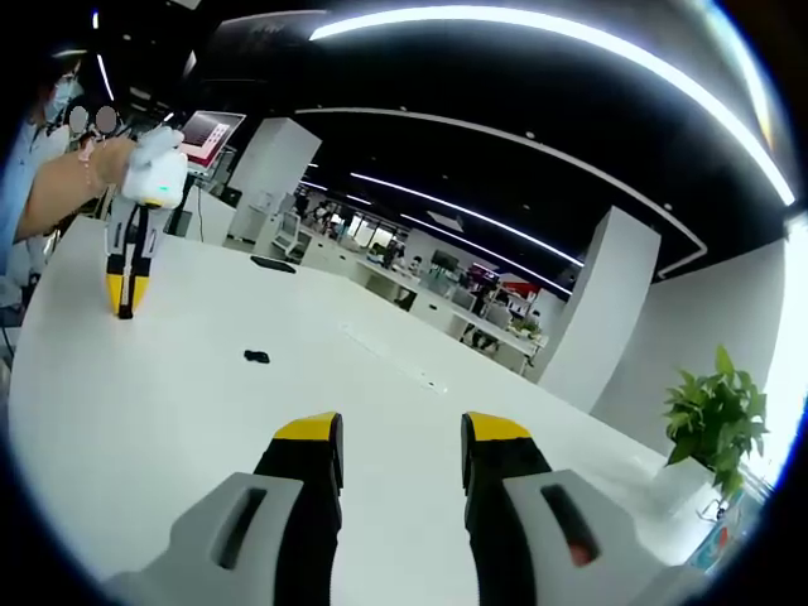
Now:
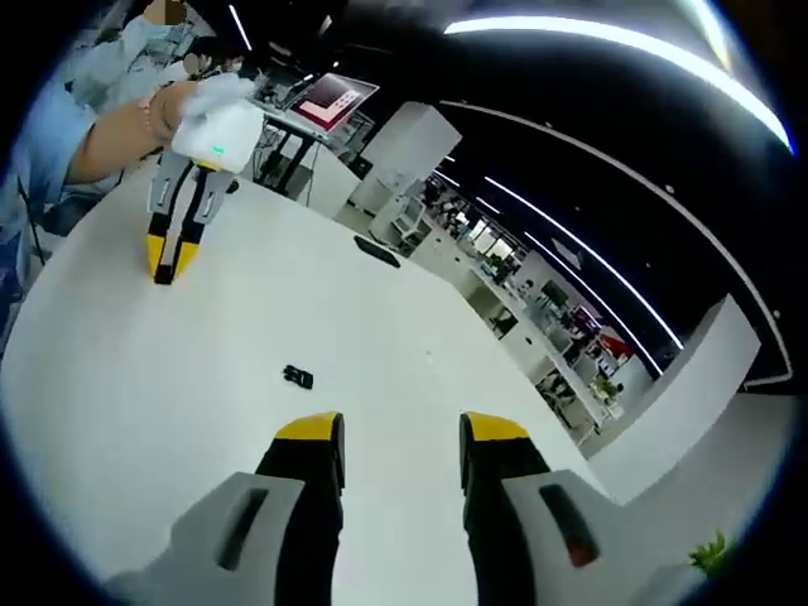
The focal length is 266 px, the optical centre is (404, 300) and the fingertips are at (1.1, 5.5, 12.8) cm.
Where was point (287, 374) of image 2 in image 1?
[247, 356]
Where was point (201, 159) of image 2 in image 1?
[151, 198]
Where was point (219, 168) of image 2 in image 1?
[164, 204]
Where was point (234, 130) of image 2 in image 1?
[172, 171]
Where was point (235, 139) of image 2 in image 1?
[174, 178]
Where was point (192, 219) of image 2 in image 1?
[140, 255]
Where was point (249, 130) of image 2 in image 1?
[181, 170]
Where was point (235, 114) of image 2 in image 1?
[171, 158]
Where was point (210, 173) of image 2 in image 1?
[152, 212]
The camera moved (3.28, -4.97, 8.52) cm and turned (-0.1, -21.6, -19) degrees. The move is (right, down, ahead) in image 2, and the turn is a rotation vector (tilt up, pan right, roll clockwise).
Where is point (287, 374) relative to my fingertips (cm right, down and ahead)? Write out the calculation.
Same point in image 1: (247, 356)
Lens distortion: too large to triangulate
Depth ≈ 23.5 cm
Right of the camera ≈ -11.4 cm
Down from the camera ≈ 7.2 cm
From the fingertips = (right, down, depth) - fingertips = (-11.4, 7.2, 23.5) - (1.1, 5.5, 12.8) = (-12.5, 1.7, 10.7) cm
Is that point where the fingertips would close? no
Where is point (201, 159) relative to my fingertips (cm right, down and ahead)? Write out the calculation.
Same point in image 1: (151, 198)
Lens distortion: too large to triangulate
Depth ≈ 13.5 cm
Right of the camera ≈ -15.3 cm
Down from the camera ≈ -10.6 cm
From the fingertips = (right, down, depth) - fingertips = (-15.3, -10.6, 13.5) - (1.1, 5.5, 12.8) = (-16.4, -16.1, 0.7) cm
Is that point where the fingertips would close? no
